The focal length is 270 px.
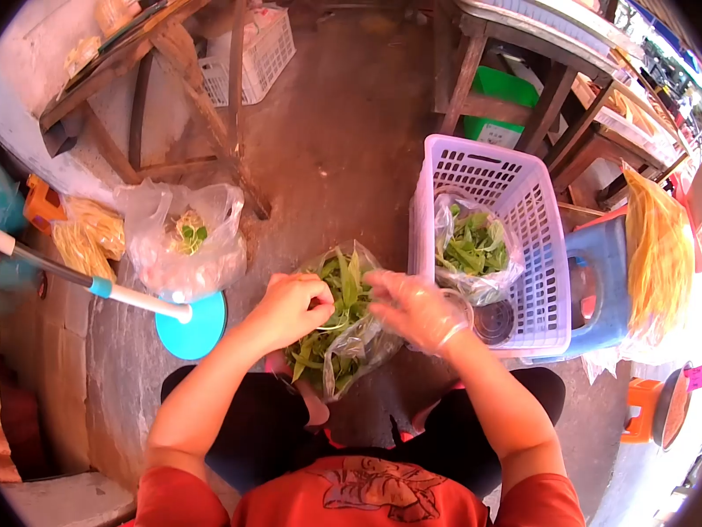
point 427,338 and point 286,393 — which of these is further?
point 286,393

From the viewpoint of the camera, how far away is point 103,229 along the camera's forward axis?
61.0cm

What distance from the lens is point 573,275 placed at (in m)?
0.74

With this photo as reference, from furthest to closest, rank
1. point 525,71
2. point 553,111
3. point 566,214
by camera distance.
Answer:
point 525,71
point 566,214
point 553,111

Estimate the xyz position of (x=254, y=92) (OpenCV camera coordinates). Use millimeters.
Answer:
(-405, -725, 927)

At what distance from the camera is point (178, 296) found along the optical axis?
567 millimetres

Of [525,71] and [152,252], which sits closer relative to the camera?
[152,252]

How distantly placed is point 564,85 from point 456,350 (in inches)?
26.76

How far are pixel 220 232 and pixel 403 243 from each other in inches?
20.31

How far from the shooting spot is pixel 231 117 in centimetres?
52.8

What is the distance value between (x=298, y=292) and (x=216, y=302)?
1.734 feet

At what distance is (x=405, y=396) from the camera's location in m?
0.67

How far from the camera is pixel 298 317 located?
29.7 cm

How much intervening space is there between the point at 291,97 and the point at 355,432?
4.011ft

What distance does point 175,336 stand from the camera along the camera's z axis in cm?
68.7

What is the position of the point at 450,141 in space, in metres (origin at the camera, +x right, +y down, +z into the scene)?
(0.240, -0.294, 0.573)

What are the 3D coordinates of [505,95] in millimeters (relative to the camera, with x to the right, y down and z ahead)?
(573, -619, 731)

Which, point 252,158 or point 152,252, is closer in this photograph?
point 152,252

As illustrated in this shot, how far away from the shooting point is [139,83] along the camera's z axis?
1.693 ft

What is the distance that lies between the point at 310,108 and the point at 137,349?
109.8 centimetres

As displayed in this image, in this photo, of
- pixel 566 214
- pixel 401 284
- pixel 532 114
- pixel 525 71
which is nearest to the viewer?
pixel 401 284

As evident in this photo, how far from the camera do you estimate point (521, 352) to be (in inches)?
16.26

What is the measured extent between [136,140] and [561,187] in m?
1.50
